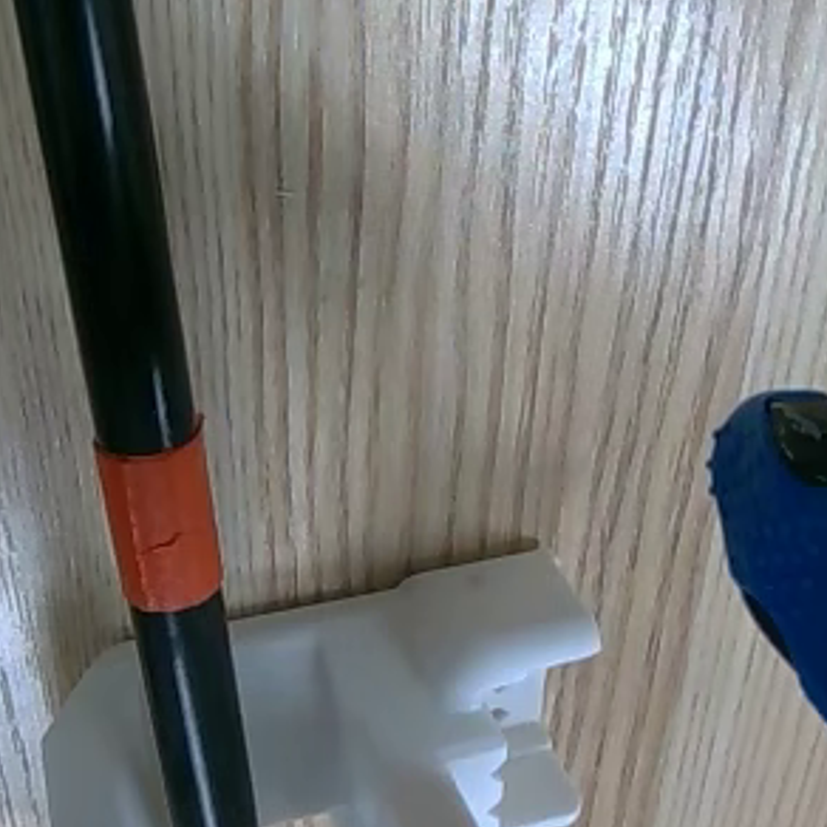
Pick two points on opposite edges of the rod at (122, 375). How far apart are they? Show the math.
Actual size ≈ 1.1 cm
Edges: (87, 382), (187, 364)
Size in pixels = √((187 − 87)² + (382 − 364)²) = 102 px
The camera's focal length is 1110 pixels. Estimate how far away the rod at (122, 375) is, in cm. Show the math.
Depth = focal length × actual size / size in pixels = 1110 × 1.1 / 102 = 12.0 cm
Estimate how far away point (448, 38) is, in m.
0.14
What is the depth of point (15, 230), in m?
0.14
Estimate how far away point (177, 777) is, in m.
0.14
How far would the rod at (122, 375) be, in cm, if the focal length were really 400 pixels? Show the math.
Depth = focal length × actual size / size in pixels = 400 × 1.1 / 102 = 4.3 cm
